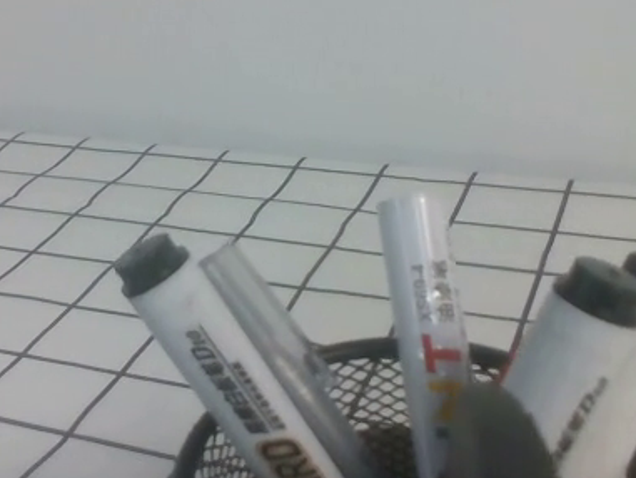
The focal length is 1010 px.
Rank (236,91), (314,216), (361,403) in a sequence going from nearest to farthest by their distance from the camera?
1. (361,403)
2. (314,216)
3. (236,91)

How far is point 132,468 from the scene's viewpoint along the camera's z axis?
34.6cm

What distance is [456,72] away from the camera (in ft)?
1.717

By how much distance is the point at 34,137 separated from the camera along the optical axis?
633 mm

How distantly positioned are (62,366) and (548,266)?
21.4 cm

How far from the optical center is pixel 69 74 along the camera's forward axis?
60.8cm

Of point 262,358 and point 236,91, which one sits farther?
point 236,91

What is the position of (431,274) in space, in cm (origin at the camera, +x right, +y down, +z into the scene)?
(2.4, 0.8, 21.9)

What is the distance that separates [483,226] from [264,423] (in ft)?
0.994

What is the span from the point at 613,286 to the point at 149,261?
0.085 metres

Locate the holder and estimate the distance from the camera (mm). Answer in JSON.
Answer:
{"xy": [224, 468], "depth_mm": 213}

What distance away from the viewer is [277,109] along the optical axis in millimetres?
569

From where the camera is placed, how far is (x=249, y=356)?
0.202 metres

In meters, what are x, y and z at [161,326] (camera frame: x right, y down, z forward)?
(-0.031, 0.017, 0.195)

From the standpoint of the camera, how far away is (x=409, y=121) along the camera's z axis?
54.5 centimetres

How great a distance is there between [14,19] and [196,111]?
0.126 metres

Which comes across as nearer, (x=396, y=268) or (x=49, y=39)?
(x=396, y=268)

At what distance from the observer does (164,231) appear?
1.663 ft
